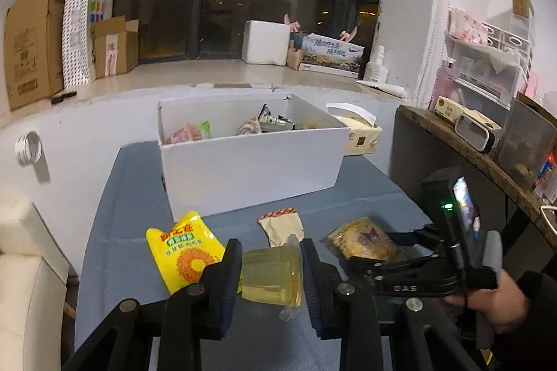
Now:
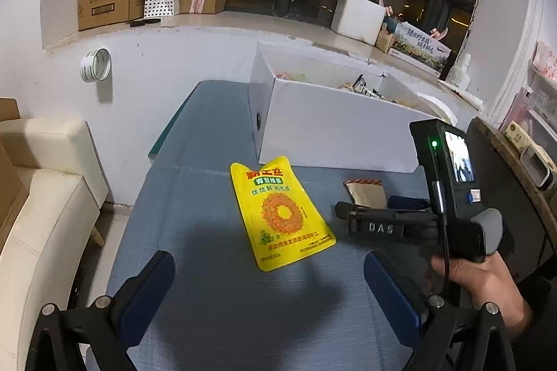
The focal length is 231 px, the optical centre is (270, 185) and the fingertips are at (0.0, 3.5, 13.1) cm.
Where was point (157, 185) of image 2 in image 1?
[94, 261]
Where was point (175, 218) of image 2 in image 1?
[112, 289]
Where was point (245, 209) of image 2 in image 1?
[163, 270]
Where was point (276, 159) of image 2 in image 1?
[185, 215]
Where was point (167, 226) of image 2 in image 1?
[107, 296]
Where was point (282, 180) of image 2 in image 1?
[193, 234]
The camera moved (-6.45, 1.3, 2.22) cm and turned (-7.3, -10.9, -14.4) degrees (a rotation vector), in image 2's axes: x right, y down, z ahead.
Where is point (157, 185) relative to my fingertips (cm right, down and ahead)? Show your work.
In image 1: (94, 261)
Lens distortion: too large to triangulate
Depth by eye ≈ 24.9 cm
Right of the camera ≈ -13.4 cm
Down from the camera ≈ 0.0 cm
From the fingertips = (right, down, depth) - fingertips = (-13.4, 0.0, 24.9) - (0.0, 3.5, 13.1) = (-13.4, -3.5, 11.8) cm
Between the fingers? no
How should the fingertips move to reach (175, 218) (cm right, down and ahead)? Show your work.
In image 1: (112, 289)
Lens distortion: too large to triangulate
Depth by eye ≈ 22.4 cm
Right of the camera ≈ -9.9 cm
Down from the camera ≈ 3.4 cm
From the fingertips = (right, down, depth) - fingertips = (-9.9, 3.4, 22.4) - (0.0, 3.5, 13.1) = (-9.9, -0.1, 9.3) cm
Between the fingers? no
